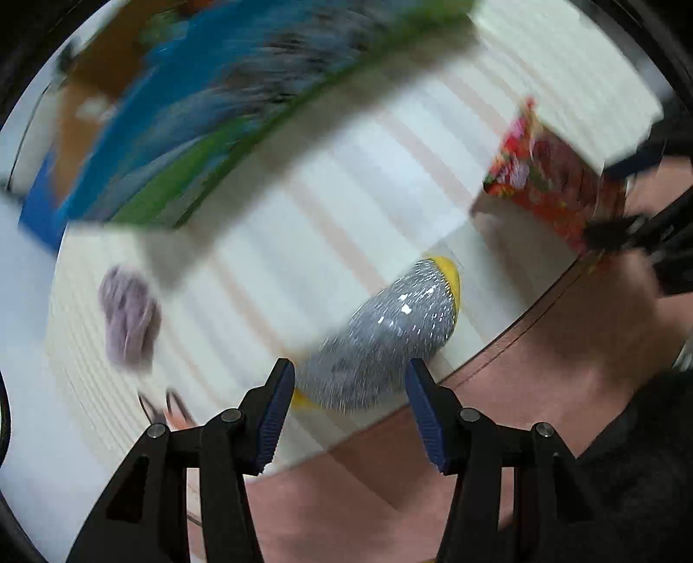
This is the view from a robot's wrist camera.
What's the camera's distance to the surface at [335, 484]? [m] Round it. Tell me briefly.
0.19 meters from the camera.
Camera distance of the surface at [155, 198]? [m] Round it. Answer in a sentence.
It's 0.13 meters away.
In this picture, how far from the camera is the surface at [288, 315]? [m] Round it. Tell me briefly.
Close to 0.17 meters.
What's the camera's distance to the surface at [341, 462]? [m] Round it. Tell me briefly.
0.19 meters.
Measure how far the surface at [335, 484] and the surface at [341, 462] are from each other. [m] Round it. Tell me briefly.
Roughly 0.03 meters in a straight line.
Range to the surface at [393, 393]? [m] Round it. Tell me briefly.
0.17 meters from the camera.
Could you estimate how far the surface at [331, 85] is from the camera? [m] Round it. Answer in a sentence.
I'd estimate 0.15 meters.
